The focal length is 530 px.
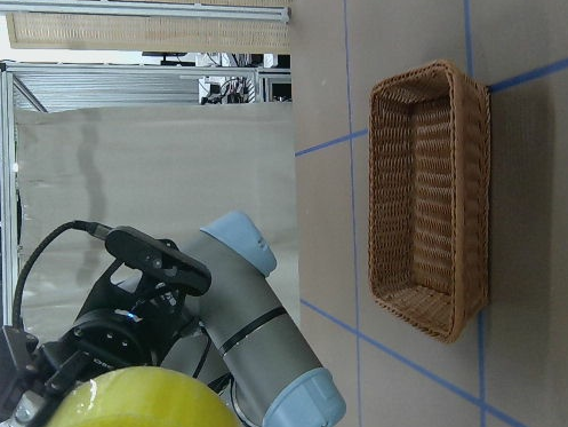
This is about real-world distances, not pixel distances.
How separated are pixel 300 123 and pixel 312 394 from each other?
1.075 metres

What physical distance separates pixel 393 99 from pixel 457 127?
0.217m

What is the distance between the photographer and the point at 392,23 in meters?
0.898

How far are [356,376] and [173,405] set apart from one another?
0.894 metres

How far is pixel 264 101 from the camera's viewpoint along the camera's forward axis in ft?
7.072

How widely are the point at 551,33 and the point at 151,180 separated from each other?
5.306 feet

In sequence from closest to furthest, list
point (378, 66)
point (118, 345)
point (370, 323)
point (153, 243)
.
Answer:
point (118, 345)
point (153, 243)
point (378, 66)
point (370, 323)

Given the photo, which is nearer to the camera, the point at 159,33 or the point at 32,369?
the point at 32,369

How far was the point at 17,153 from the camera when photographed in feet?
6.172

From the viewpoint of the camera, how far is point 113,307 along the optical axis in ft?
1.379

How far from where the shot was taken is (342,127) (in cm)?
114.1

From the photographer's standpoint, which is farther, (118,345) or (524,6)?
(524,6)

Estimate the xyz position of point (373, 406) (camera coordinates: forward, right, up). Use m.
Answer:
(1.062, 0.174, -0.379)

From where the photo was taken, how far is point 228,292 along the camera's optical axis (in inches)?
18.67

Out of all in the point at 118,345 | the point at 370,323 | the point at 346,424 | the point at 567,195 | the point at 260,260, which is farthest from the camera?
the point at 346,424

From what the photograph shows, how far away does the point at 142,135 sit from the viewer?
1965 millimetres

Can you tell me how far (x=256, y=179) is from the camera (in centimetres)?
206.6

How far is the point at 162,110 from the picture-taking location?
1.992 m

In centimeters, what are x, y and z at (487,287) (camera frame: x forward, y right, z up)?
(69.6, 26.0, -9.5)

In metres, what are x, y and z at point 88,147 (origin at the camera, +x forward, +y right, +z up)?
(1.923, -0.729, 0.247)

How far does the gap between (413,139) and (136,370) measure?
0.632m

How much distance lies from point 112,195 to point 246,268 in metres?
1.577

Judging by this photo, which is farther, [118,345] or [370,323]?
[370,323]
